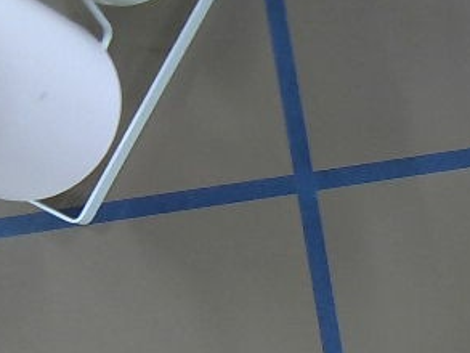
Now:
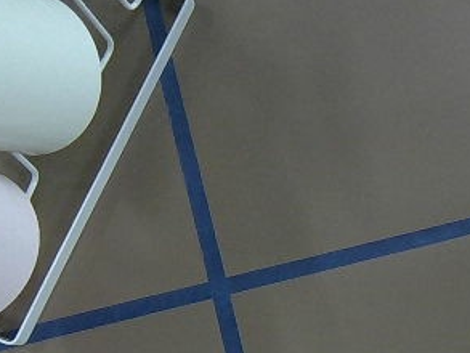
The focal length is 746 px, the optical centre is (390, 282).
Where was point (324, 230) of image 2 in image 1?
[427, 127]
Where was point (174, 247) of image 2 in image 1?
[258, 131]
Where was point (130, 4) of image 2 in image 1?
out of view
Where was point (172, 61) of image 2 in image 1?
out of view
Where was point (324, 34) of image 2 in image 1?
out of view
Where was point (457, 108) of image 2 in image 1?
out of view
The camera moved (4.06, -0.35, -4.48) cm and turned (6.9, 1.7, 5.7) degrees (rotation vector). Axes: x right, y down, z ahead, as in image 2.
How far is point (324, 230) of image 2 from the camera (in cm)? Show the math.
In image 1: (427, 127)
Lens distortion: small
Without the rotation = (427, 127) rotated by (-6.9, -1.7, -5.7) degrees = (394, 217)
Shift in x = 394 - 324 = 70 px
Pixels from centre = 394 - 390 = 4 px
Depth = (focal length * move right - pixels from centre * move ahead) / shift = (746 * 4.06 - 4 * (-4.48)) / 70 = (3028.76 - (-17.92)) / 70 = 3046.68 / 70 = 43.5 cm
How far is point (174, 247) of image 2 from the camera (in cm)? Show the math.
In image 1: (258, 131)
Lens distortion: small
Without the rotation = (258, 131) rotated by (-6.9, -1.7, -5.7) degrees = (228, 237)
Shift in x = 228 - 174 = 54 px
Pixels from centre = 228 - 390 = -162 px
Depth = (focal length * move right - pixels from centre * move ahead) / shift = (746 * 4.06 - (-162) * (-4.48)) / 54 = (3028.76 - 725.76) / 54 = 2303 / 54 = 42.6 cm
